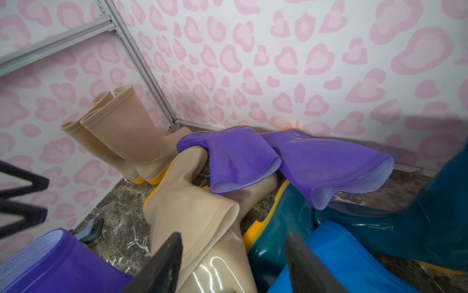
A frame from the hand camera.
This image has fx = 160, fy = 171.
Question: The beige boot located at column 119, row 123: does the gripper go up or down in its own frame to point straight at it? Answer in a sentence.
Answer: In the gripper's own frame, the vertical direction toward the beige boot located at column 119, row 123 is down.

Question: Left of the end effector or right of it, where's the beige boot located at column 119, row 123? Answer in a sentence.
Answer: From the hand's current position, the beige boot located at column 119, row 123 is to the left.

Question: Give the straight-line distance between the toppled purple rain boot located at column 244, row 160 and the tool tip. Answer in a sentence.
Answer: From the fingertips, the distance to the toppled purple rain boot located at column 244, row 160 comes to 31.0 centimetres.

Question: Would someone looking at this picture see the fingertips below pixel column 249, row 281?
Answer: No.

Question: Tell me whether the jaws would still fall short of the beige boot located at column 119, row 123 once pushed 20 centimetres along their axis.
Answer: yes

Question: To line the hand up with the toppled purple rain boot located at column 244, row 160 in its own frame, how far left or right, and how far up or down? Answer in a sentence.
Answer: The alignment correction needed for the toppled purple rain boot located at column 244, row 160 in the gripper's frame is 2.8 centimetres to the right and 11.9 centimetres down.

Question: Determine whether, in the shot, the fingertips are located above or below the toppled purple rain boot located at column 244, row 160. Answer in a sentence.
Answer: The fingertips appear below the toppled purple rain boot located at column 244, row 160 in the shot.

